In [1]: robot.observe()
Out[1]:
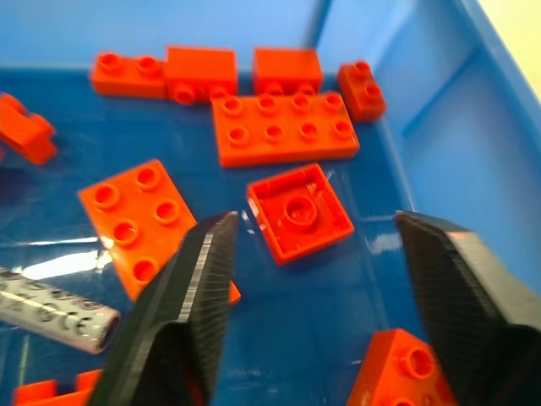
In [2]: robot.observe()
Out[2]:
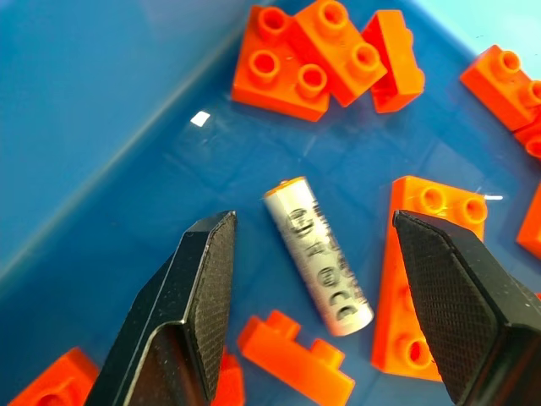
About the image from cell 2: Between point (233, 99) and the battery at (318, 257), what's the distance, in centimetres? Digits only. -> 6.1
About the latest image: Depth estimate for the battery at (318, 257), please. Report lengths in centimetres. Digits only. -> 10.2
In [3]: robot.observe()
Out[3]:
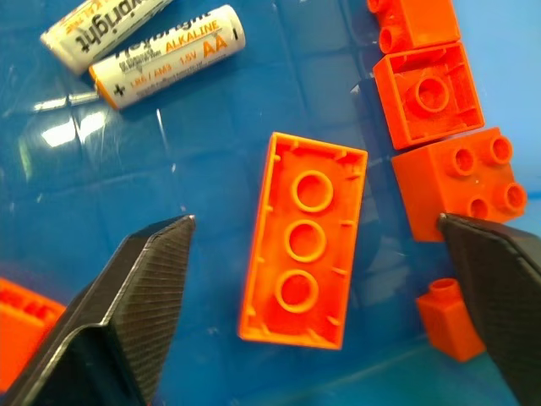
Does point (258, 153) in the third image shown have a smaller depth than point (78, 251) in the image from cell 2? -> no
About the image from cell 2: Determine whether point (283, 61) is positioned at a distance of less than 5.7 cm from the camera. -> no
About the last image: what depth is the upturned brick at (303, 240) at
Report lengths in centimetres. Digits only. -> 11.1
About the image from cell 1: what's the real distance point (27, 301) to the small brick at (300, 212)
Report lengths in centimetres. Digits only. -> 9.7
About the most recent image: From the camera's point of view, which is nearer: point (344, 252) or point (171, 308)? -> point (171, 308)
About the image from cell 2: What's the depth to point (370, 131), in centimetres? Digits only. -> 13.0
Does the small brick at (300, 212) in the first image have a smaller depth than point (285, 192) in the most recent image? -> no
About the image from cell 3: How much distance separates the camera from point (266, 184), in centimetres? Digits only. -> 11.1
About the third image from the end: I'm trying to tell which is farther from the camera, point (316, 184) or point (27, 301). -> point (316, 184)
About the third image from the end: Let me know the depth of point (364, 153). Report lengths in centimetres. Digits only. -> 16.3
